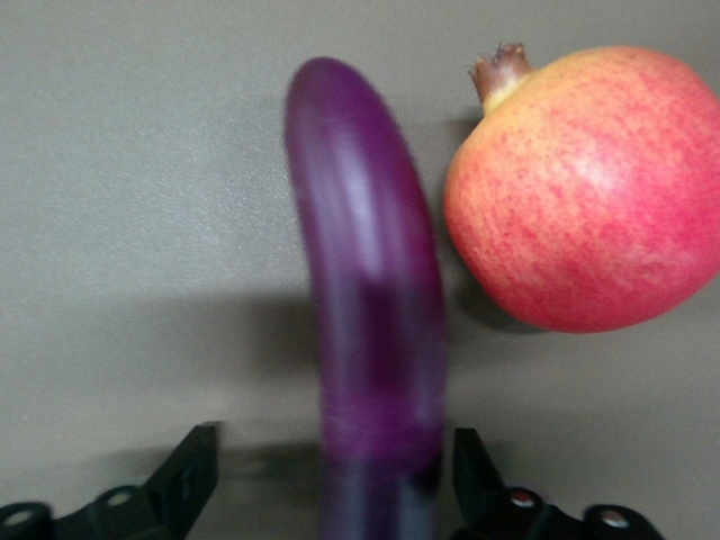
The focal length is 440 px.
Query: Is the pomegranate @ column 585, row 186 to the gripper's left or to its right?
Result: right
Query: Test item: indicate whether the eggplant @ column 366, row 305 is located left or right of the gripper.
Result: right
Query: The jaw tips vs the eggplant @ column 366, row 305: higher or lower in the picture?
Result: lower
